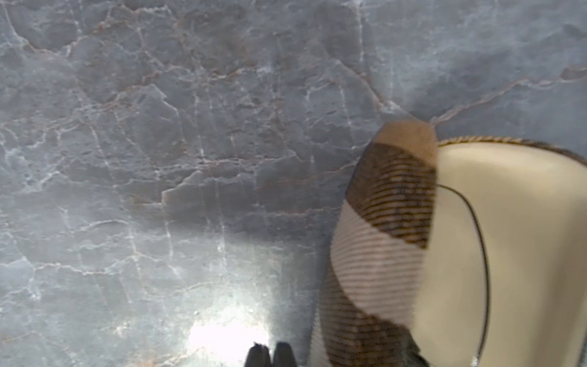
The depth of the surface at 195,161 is 4.5in.
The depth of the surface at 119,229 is 4.5in.
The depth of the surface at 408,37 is 4.7in.
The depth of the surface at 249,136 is 4.6in.
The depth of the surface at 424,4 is 4.6in.
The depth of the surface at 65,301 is 4.6in.
